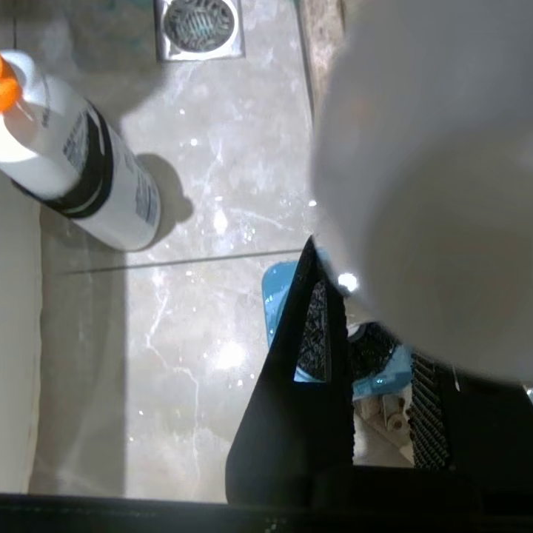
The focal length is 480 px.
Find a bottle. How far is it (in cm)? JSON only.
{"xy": [42, 134], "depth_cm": 29.0}
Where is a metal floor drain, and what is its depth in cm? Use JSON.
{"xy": [197, 23], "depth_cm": 56.6}
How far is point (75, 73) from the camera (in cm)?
54.3
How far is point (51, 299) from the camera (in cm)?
49.8
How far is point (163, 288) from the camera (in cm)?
50.9
